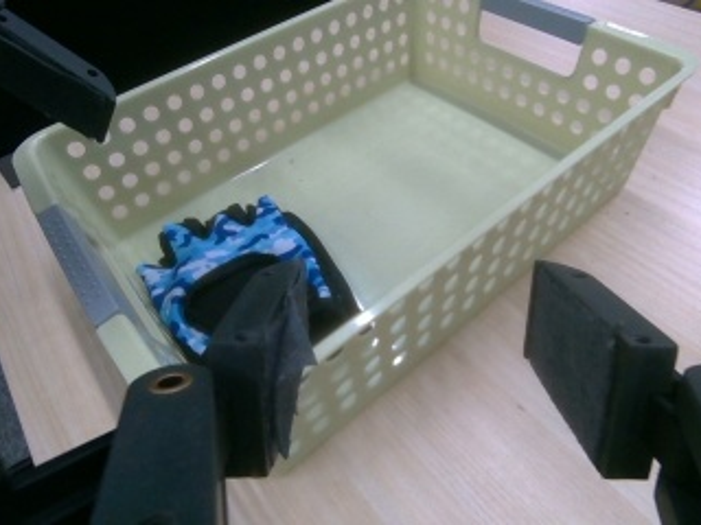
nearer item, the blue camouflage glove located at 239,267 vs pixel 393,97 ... blue camouflage glove located at 239,267
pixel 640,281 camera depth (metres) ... 0.250
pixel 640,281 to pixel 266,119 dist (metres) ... 0.255
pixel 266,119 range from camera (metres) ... 0.332
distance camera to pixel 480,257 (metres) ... 0.202
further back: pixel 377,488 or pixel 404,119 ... pixel 404,119
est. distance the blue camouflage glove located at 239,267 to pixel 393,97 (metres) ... 0.206
